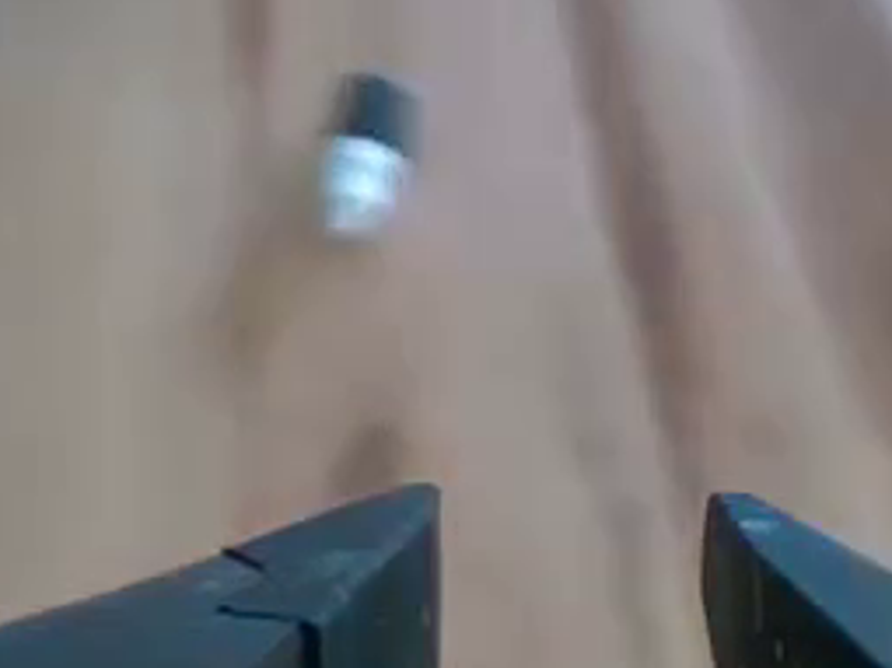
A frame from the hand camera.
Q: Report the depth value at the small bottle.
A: 0.295 m
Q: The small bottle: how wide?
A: 0.022 m
